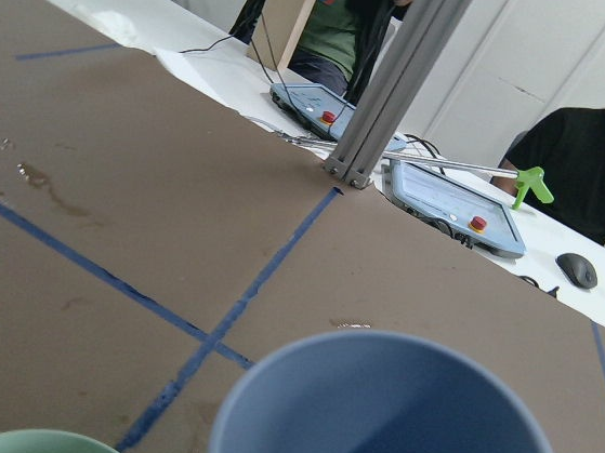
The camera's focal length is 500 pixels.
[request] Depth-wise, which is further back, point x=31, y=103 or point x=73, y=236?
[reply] point x=31, y=103
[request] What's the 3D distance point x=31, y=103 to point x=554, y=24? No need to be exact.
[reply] approximately 230 cm
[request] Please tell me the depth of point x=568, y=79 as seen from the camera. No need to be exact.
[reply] approximately 225 cm
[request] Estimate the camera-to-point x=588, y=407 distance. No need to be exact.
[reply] approximately 52 cm
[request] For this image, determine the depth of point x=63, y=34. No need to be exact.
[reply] approximately 71 cm
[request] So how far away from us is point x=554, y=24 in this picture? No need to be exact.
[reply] approximately 218 cm
